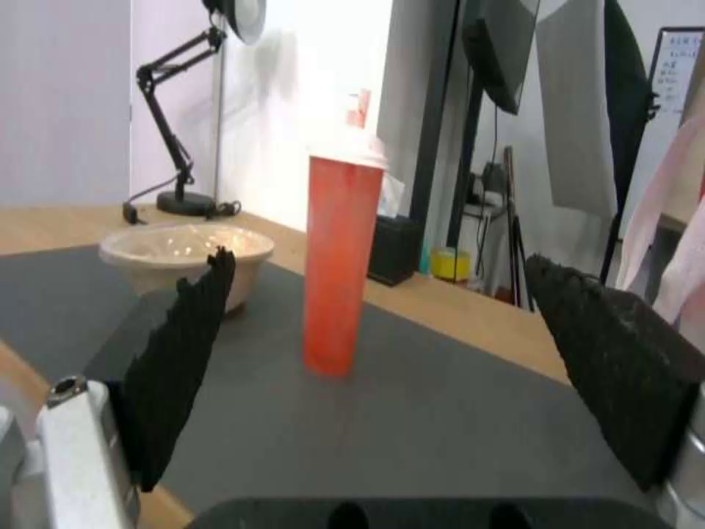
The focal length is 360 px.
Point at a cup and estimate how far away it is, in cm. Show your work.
Location: (346, 171)
Opposite edges: (307, 246), (369, 256)
Size in pixels = √((369 - 307)² + (256 - 246)²) = 63 px
Physical size ≈ 6.5 cm
Depth = focal length · physical size / size in pixels = 360 · 6.5 / 63 = 37.1 cm
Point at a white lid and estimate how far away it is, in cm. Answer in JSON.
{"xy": [346, 144], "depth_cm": 33.8}
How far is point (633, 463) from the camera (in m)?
0.084
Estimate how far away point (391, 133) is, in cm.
91.5
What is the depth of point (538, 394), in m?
0.470
